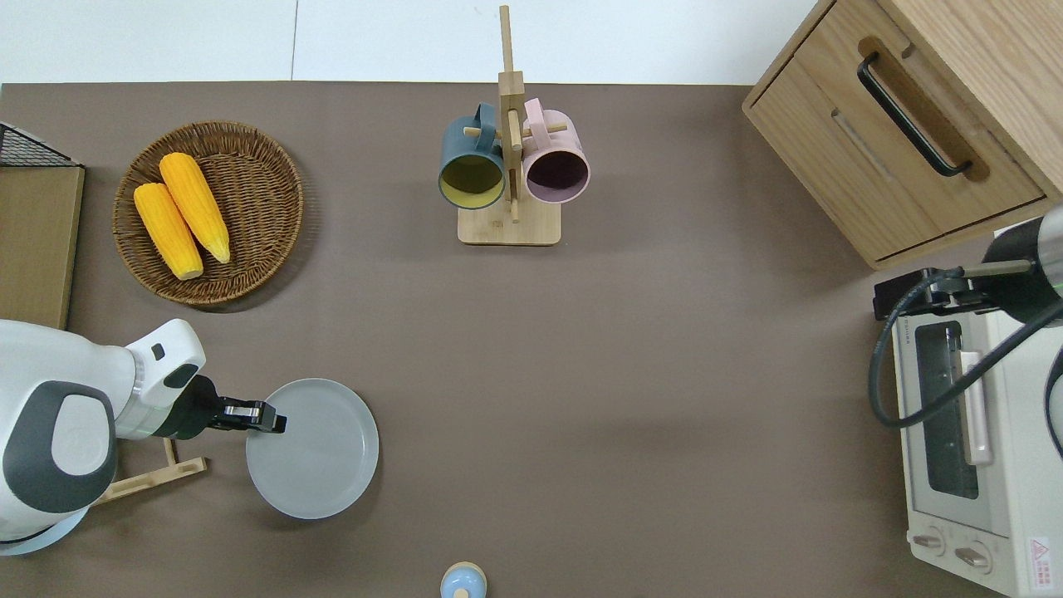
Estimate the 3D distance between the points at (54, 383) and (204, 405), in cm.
16.2
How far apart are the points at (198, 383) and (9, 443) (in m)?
0.198
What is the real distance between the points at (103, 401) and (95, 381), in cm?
3.2
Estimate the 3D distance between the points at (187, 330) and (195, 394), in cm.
7.6
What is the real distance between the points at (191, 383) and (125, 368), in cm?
7.8
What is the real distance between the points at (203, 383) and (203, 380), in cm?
0.5
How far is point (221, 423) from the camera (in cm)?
67.4
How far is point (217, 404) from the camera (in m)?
0.651
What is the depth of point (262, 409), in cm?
67.8
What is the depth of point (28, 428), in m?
0.456
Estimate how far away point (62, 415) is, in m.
0.474
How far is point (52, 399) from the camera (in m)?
0.475
